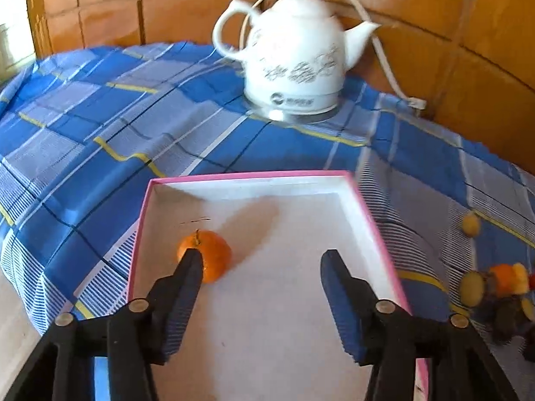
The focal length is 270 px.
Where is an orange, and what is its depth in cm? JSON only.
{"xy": [216, 252], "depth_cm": 17.8}
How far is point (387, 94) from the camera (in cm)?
46.5
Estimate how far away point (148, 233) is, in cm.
20.4
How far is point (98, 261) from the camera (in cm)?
19.6
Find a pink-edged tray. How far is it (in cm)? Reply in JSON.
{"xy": [261, 369], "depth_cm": 14.8}
